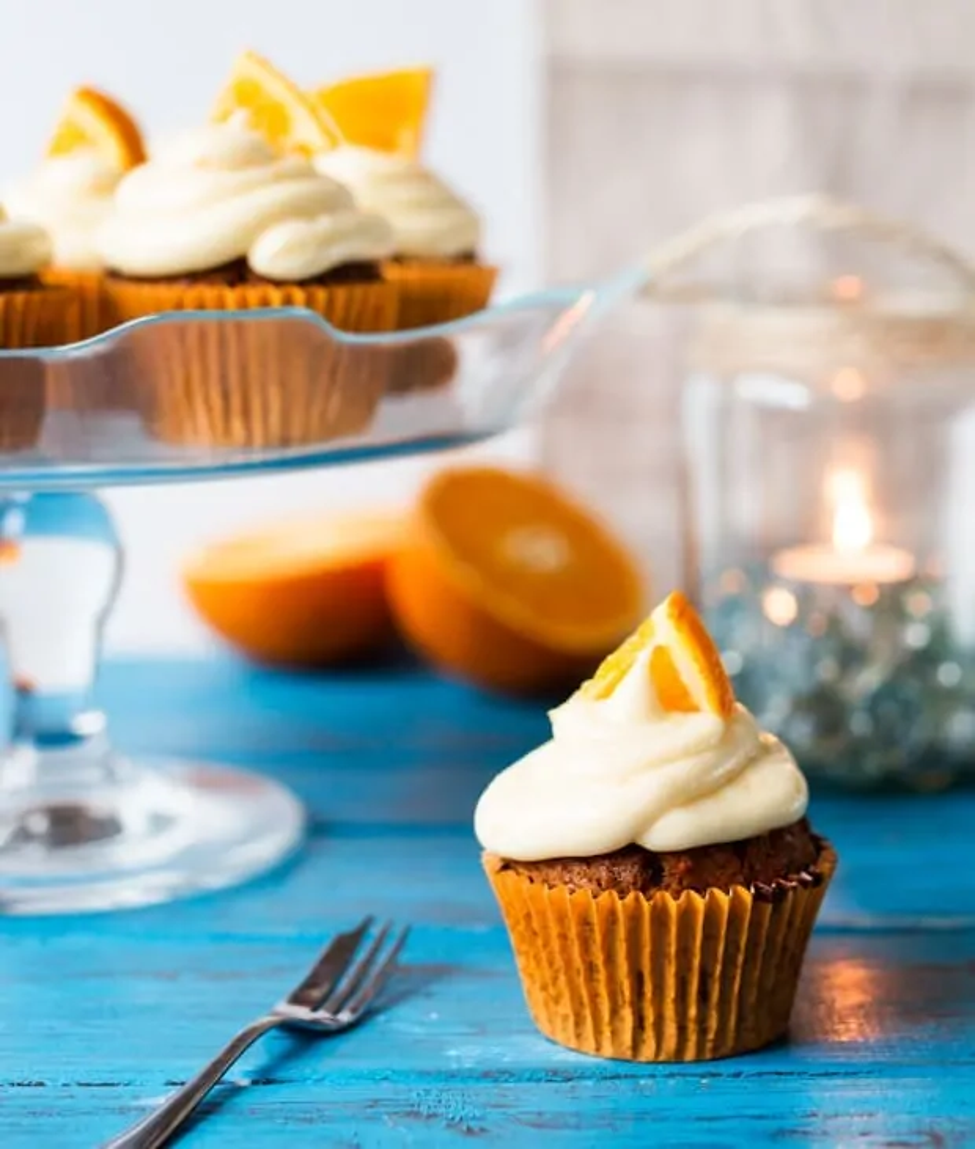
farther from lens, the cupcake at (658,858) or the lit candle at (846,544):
The lit candle
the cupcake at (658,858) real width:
7.0 cm
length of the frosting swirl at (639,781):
6.3 cm
